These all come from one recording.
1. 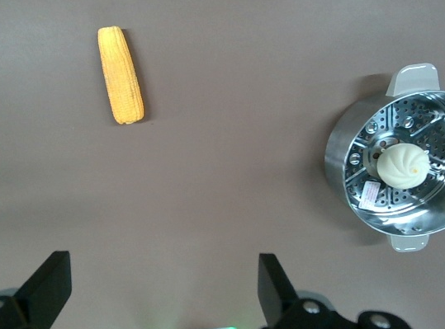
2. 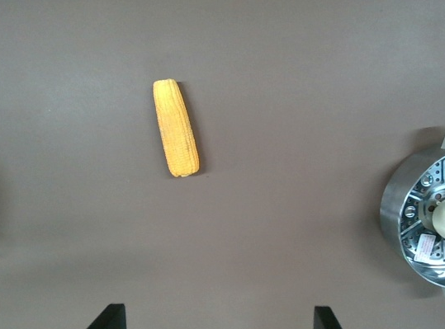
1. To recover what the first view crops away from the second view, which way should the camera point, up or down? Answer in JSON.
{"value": "up"}
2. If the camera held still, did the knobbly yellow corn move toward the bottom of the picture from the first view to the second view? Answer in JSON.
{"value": "yes"}
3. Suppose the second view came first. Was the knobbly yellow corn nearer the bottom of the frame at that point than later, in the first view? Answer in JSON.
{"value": "yes"}
